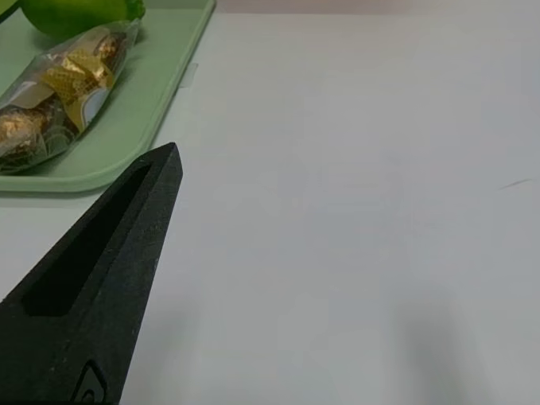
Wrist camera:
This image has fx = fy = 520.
- camera range to the tray @ x=168, y=50: 383 millimeters
- camera proximity the surface at x=304, y=179 vs the surface at x=328, y=5: the surface at x=304, y=179
- camera depth of the surface at x=536, y=250: 220 millimeters
- depth of the surface at x=406, y=307: 205 millimeters
- lens-to-surface at x=118, y=149 distance: 299 millimeters
